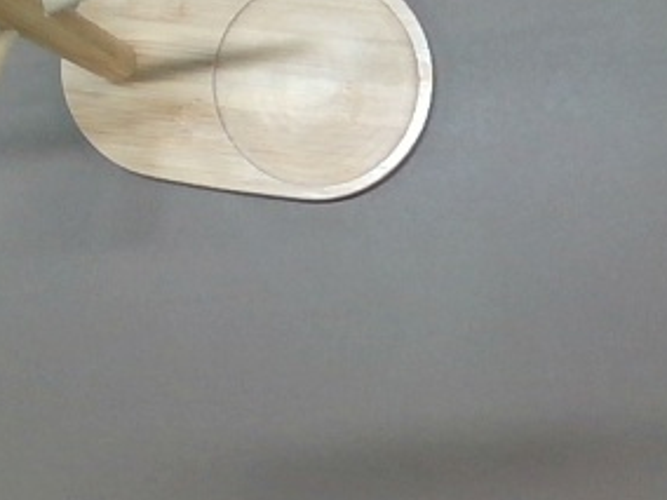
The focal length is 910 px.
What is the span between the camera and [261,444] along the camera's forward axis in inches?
21.70

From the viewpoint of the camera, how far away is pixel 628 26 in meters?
0.52

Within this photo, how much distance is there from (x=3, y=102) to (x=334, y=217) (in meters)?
0.21

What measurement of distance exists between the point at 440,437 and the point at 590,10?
263 mm

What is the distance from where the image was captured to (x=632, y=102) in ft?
1.71

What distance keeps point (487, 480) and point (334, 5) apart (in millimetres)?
292

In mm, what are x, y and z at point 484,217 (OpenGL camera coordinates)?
(89, 19, -533)

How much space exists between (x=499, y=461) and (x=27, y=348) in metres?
0.30

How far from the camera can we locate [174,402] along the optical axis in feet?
1.83

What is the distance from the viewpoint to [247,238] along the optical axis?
553 millimetres

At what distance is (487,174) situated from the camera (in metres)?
0.53

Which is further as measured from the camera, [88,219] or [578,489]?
[88,219]

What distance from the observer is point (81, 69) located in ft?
1.84

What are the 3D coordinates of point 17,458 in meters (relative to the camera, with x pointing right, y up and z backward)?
(-0.196, -0.131, -0.573)

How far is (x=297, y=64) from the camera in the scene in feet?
1.79

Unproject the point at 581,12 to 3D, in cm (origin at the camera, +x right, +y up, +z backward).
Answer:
(14.2, 13.5, -52.6)

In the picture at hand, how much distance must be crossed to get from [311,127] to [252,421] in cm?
17.9

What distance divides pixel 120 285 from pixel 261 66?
0.16 metres

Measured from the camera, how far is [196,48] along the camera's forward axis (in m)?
0.55

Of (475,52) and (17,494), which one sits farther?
(17,494)
